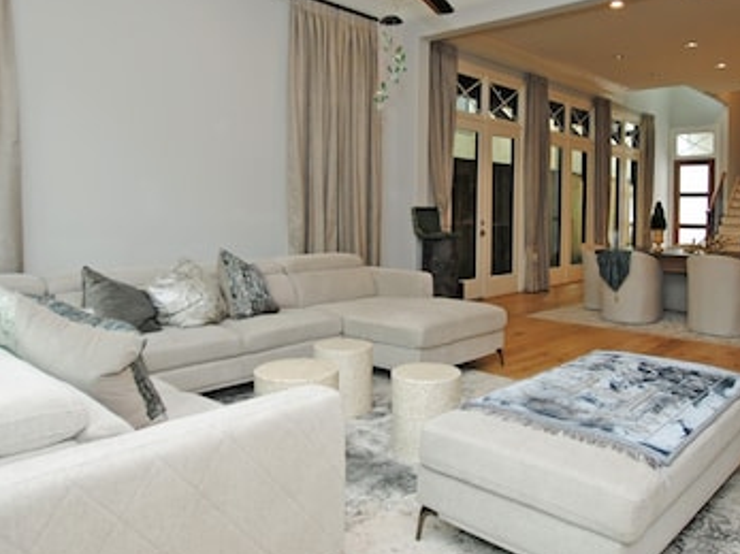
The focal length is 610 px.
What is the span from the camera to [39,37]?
3.91 meters

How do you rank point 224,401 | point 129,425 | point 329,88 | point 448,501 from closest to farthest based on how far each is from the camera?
point 129,425 < point 448,501 < point 224,401 < point 329,88

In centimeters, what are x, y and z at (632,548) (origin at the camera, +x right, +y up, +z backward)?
(77, -79, -182)

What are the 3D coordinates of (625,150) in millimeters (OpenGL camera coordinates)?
(4655, 2316, -10601)

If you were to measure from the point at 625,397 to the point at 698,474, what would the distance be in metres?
0.36

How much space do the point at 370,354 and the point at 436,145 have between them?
3497 mm

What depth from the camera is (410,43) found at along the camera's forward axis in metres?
6.09

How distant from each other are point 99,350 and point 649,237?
10.8 meters

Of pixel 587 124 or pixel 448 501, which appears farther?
pixel 587 124

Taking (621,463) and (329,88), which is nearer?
(621,463)

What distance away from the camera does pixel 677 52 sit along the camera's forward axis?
6.97 metres

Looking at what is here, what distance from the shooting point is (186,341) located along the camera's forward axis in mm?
3552

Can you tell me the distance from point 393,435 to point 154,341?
1437 mm

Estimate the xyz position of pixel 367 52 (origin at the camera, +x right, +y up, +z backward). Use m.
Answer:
(-0.01, 2.25, -5.89)

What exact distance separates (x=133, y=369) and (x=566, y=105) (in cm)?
831

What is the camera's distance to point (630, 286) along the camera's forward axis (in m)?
6.13

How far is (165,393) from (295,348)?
1549mm

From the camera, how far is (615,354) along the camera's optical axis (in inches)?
118

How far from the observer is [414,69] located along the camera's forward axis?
6.11 m

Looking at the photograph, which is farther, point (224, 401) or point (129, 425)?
point (224, 401)

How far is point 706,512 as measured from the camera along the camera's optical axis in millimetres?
2500

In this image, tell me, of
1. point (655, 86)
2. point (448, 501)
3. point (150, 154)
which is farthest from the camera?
point (655, 86)

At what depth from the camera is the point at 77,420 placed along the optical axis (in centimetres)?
149
